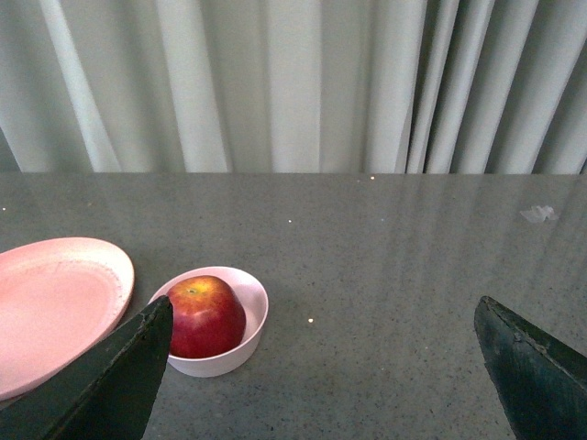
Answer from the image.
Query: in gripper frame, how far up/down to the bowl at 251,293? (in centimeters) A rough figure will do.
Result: down 20 centimeters
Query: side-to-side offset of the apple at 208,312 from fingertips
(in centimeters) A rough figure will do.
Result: left 9 centimeters
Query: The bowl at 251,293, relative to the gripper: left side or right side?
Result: left
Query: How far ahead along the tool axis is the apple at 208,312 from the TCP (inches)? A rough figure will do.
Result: 7 inches
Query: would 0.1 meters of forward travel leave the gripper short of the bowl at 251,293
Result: yes
